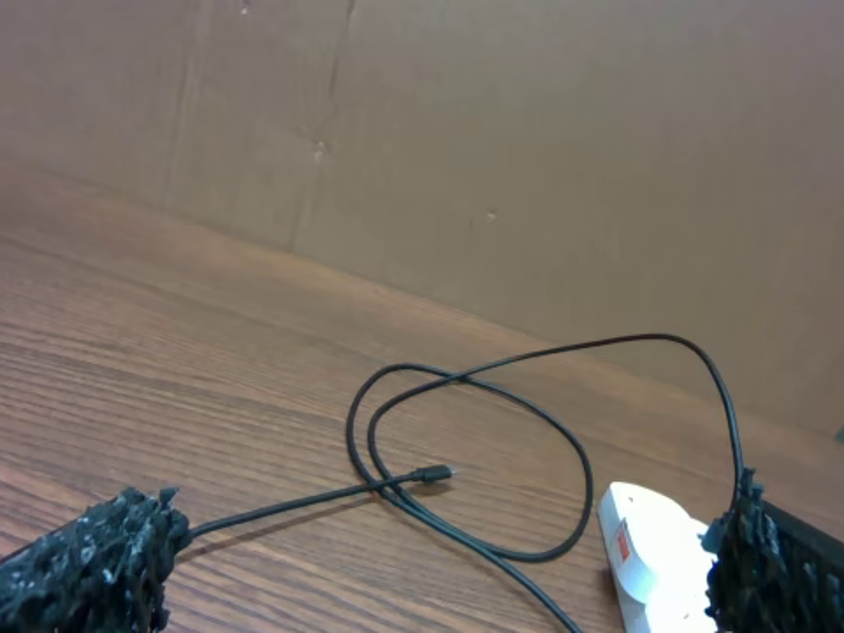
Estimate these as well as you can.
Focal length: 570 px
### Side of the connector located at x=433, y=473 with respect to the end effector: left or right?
Left

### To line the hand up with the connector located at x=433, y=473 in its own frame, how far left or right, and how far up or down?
1.3 centimetres to the left, 17.7 centimetres down

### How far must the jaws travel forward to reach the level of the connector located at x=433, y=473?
22.2 centimetres

